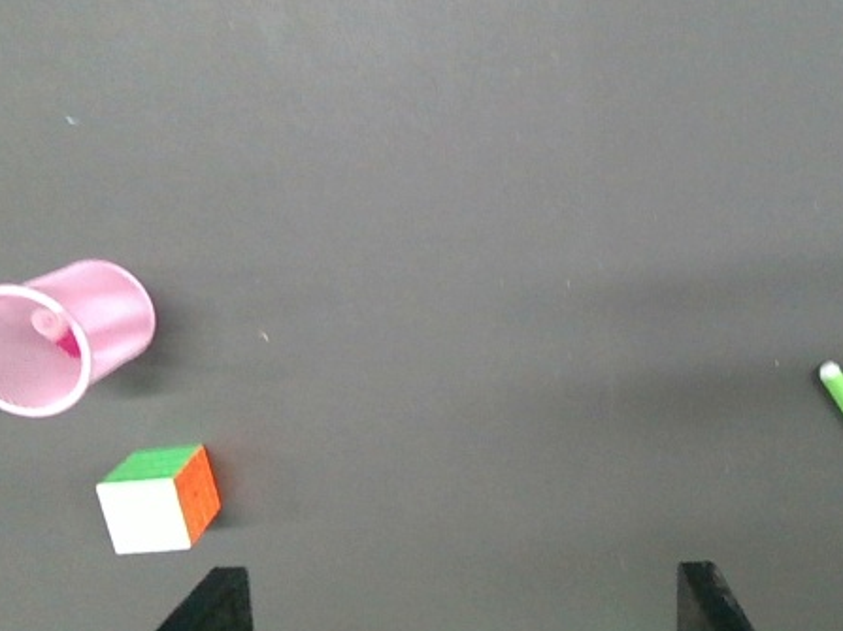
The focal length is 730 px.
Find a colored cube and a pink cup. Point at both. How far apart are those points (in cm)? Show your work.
Colored cube: at (157, 498), depth ≈ 55.0 cm
Pink cup: at (31, 341), depth ≈ 52.1 cm
Offset across the image ≈ 14.2 cm
Depth offset = 55.0 − 52.1 = 2.9 cm
Total distance = √(offset across the image² + depth offset²) = √(14.2² + 2.9²) = 14.5 cm
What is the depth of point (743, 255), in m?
0.545
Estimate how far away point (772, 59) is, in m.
0.502
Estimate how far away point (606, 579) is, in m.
0.635
